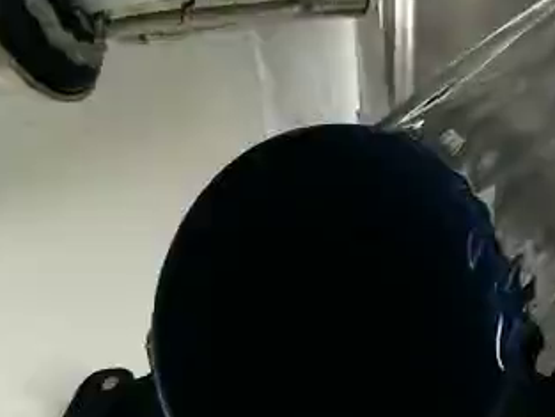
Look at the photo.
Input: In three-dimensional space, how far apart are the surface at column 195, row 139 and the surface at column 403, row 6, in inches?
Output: 10.4 inches
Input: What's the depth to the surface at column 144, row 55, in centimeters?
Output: 41.0 centimeters
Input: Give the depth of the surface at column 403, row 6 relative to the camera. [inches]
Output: 10.8 inches
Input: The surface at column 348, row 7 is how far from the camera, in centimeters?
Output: 29.3 centimeters
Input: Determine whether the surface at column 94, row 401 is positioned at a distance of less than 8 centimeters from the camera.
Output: no
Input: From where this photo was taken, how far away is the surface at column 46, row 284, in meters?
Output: 0.531 meters
